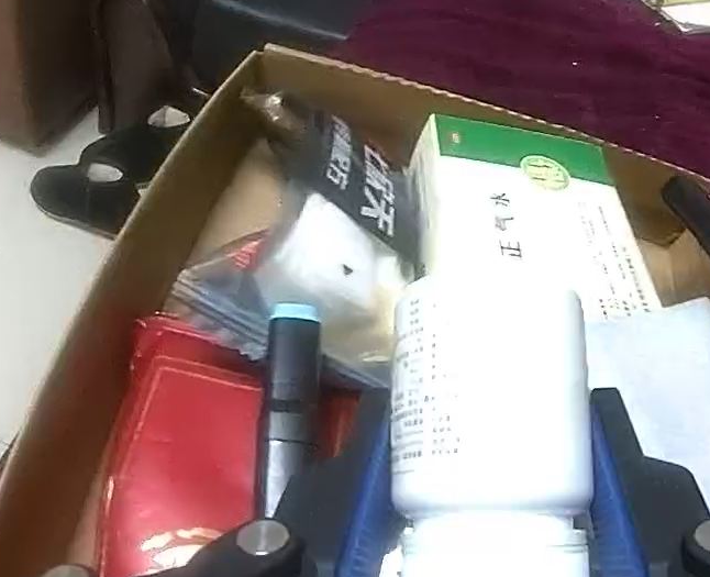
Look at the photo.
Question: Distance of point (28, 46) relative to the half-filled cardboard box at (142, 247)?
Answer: 45.7 inches.

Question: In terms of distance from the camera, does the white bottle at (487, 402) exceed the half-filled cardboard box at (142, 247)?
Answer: No.

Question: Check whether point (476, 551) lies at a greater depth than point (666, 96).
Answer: No.

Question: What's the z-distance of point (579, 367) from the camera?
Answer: 4.2 inches.

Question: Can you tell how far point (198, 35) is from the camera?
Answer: 44.7 inches.

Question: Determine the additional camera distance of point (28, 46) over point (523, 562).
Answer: 40.4 inches.

